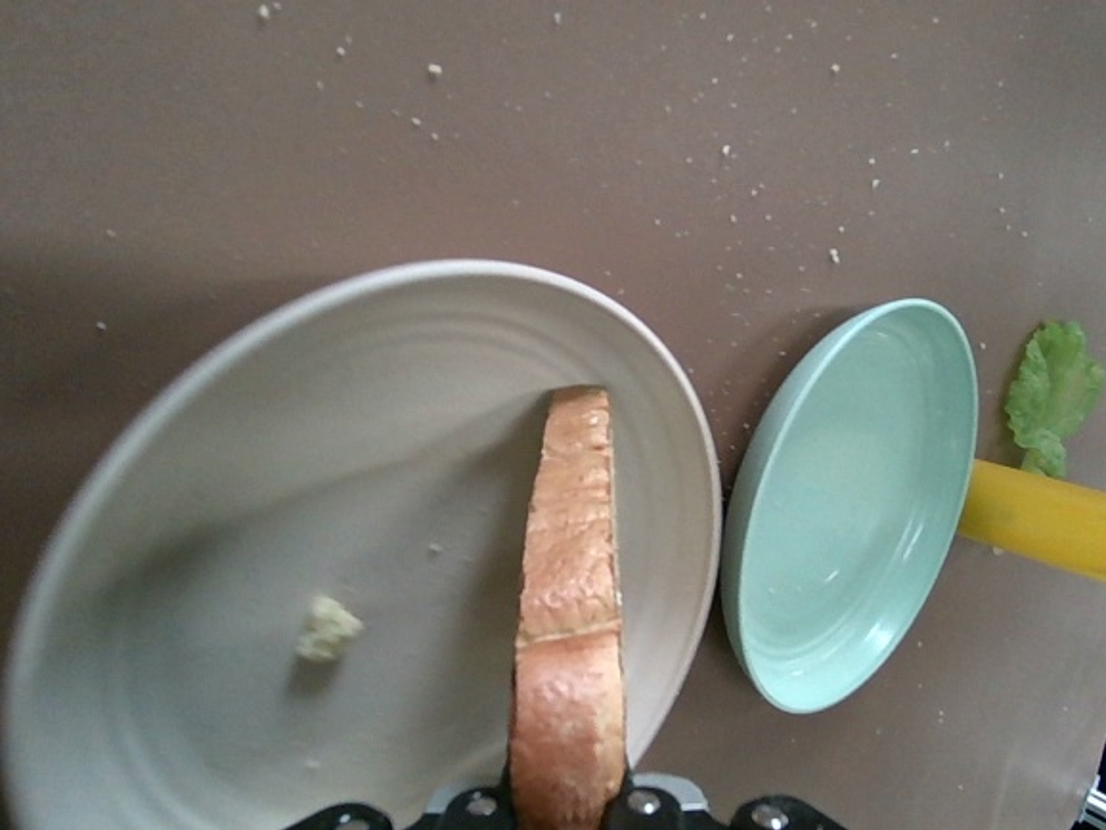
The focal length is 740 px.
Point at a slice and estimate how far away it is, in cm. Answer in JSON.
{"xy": [567, 718], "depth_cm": 11.2}
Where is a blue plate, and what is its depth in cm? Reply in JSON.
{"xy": [852, 479], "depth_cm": 37.2}
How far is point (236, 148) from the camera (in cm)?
15.6
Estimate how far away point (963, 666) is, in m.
0.582
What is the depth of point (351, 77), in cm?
16.7
